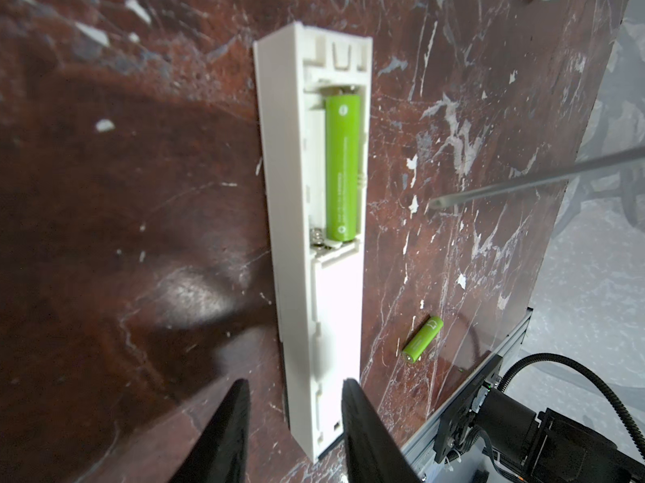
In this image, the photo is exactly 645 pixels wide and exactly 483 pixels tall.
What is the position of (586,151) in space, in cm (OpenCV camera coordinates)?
(46.9, -15.3, 53.8)

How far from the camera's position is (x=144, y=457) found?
0.086 meters

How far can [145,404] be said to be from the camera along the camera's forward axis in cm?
8.2

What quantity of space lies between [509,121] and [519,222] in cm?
15.5

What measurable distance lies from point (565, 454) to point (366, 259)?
356 mm

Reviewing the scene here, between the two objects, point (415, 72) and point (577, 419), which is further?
point (577, 419)

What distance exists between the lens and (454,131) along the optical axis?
0.179m

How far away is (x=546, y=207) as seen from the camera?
0.441 m

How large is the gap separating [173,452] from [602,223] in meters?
0.714

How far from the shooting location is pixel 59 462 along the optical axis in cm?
6.8

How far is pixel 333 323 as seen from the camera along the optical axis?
10.5 cm

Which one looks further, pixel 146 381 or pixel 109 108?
pixel 146 381

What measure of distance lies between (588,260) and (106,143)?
0.735 m

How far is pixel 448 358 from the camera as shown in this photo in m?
0.298

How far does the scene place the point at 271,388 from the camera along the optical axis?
121mm

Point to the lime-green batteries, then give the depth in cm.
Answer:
[343,167], 9.0 cm

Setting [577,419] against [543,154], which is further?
[577,419]

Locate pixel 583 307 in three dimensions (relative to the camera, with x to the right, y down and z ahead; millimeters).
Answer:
(488, 116, 567)
